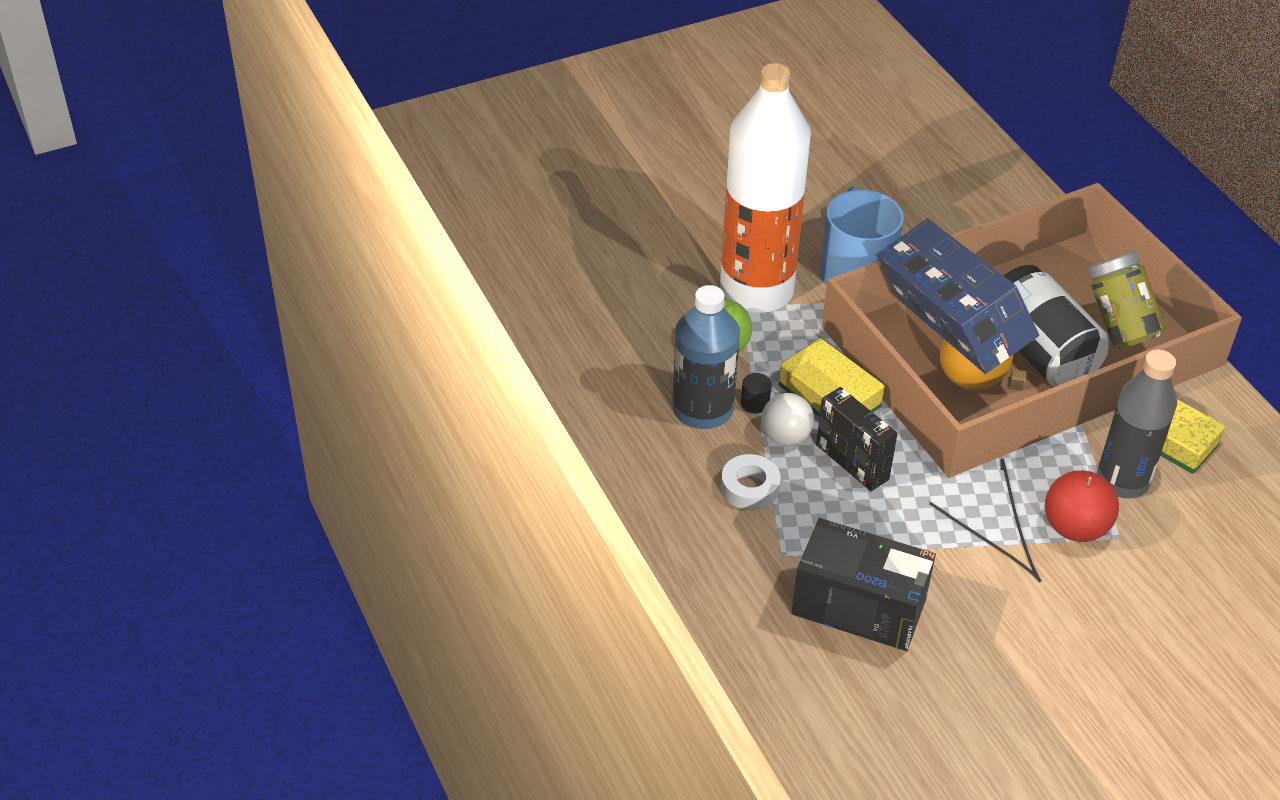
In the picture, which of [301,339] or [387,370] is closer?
[387,370]

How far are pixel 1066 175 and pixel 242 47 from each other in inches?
70.82

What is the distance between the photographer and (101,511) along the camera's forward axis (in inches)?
111.72

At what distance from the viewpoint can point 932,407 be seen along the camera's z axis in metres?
1.945

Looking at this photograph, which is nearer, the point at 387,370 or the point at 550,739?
the point at 550,739

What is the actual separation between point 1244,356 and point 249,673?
1.725 meters

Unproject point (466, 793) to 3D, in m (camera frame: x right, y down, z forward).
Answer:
(-0.222, 0.503, 2.344)

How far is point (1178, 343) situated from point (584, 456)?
26.06 inches

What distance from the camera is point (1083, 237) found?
7.326 feet

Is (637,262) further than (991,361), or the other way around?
(637,262)

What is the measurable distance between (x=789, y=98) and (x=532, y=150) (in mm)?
481

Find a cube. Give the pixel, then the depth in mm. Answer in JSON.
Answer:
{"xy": [1018, 379], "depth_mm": 2042}

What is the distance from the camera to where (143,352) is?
307.7 cm

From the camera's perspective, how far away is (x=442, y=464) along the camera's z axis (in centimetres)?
184.7

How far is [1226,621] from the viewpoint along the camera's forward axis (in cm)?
184.0

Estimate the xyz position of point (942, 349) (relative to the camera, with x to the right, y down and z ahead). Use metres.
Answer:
(0.335, -0.056, 2.026)

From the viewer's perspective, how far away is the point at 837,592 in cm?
178.4

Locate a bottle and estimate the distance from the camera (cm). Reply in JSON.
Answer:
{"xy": [705, 362], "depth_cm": 193.3}

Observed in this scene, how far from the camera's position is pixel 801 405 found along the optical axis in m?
1.961
